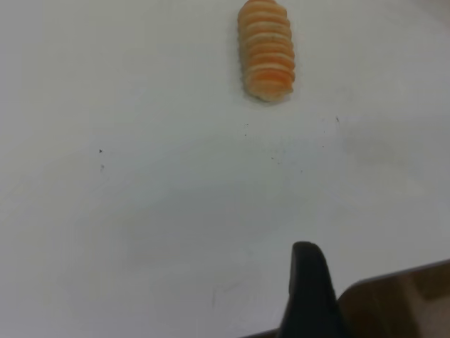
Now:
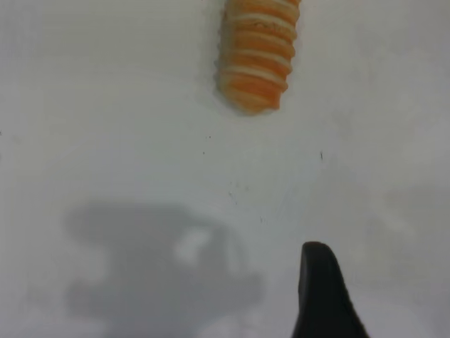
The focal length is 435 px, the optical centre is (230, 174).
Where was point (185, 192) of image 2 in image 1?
[237, 164]
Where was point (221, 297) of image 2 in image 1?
[284, 234]
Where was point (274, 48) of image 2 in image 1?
[277, 49]
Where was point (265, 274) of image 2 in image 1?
[316, 210]
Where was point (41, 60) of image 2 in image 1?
[122, 102]
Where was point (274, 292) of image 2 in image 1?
[327, 223]
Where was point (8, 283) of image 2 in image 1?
[119, 249]
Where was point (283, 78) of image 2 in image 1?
[289, 69]
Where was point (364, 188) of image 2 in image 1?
[379, 135]
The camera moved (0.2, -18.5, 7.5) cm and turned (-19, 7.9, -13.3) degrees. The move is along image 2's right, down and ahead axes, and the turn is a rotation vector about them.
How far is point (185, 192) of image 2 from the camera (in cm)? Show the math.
In image 1: (237, 164)
Lens distortion: small
Without the rotation = (237, 164) rotated by (19, -7.9, 13.3) degrees = (195, 8)
Shift in y = 8 - 192 = -184 px
Pixels from centre = 8 - 174 = -166 px
Depth = (focal length · move down - pixels from centre · move ahead) / shift = (435 · (-18.5) - (-166) · 7.5) / (-184) = (-8047.5 - (-1245)) / (-184) = -6802.5 / (-184) = 37.0 cm
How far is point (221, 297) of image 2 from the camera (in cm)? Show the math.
In image 1: (284, 234)
Lens distortion: small
Without the rotation = (284, 234) rotated by (19, -7.9, 13.3) degrees = (226, 93)
Shift in y = 93 - 297 = -204 px
Pixels from centre = 93 - 174 = -81 px
Depth = (focal length · move down - pixels from centre · move ahead) / shift = (435 · (-18.5) - (-81) · 7.5) / (-204) = (-8047.5 - (-607.5)) / (-204) = -7440 / (-204) = 36.5 cm
